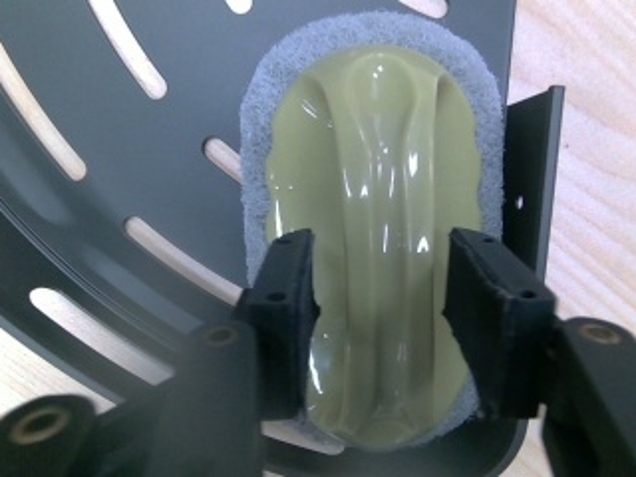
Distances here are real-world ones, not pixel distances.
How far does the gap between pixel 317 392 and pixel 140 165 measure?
0.10 metres

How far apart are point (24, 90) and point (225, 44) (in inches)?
2.76

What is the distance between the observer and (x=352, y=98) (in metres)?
0.09

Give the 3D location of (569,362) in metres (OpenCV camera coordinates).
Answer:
(0.038, 0.019, 0.062)

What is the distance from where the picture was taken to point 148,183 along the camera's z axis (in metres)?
0.15

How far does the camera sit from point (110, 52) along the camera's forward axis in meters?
0.15

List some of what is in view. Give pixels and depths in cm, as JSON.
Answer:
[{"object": "olive-green scrubber", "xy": [374, 150], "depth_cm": 9.1}, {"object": "dark grey slotted tray", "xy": [72, 98], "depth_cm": 15.1}]

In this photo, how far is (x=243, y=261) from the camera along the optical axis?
0.16 metres

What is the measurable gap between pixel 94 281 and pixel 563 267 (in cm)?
17.2

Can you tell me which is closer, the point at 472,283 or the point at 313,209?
the point at 472,283

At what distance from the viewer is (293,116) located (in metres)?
0.10

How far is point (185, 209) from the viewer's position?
0.16 m

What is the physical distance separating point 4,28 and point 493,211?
0.17 meters

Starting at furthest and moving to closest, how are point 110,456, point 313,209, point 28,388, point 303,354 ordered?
point 28,388 > point 313,209 > point 303,354 > point 110,456

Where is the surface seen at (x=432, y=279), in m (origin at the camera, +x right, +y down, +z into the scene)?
(0.026, 0.009, 0.096)

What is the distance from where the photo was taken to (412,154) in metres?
0.09

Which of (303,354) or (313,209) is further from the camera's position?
(313,209)

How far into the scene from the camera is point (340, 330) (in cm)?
10.1
